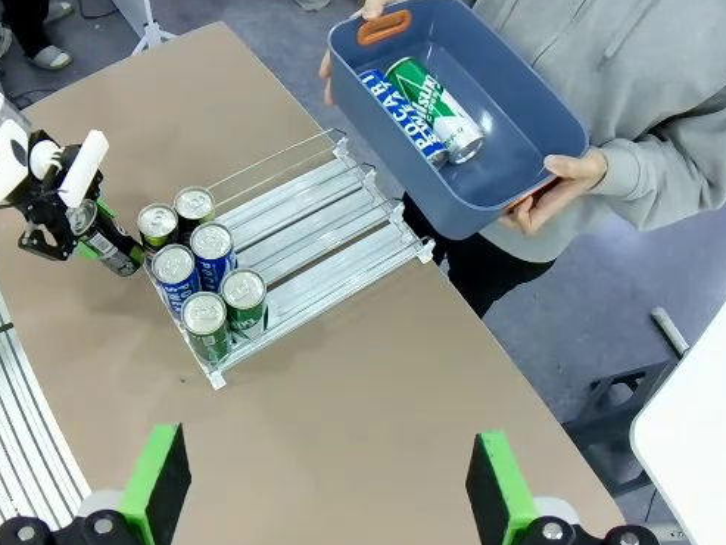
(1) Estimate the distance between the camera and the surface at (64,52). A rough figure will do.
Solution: Looking through the camera, the surface at (64,52) is about 2.01 m away.
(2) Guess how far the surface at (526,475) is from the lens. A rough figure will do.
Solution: Looking through the camera, the surface at (526,475) is about 0.69 m away.
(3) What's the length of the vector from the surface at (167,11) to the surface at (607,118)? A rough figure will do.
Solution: As the crow flies, the surface at (167,11) to the surface at (607,118) is 2.29 m.
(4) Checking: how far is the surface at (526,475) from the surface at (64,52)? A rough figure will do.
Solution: A string stretched from the surface at (526,475) to the surface at (64,52) would measure 2.44 m.
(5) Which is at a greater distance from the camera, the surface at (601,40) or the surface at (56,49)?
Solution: Of the surface at (601,40) and the surface at (56,49), the one sitting further away is the surface at (56,49).
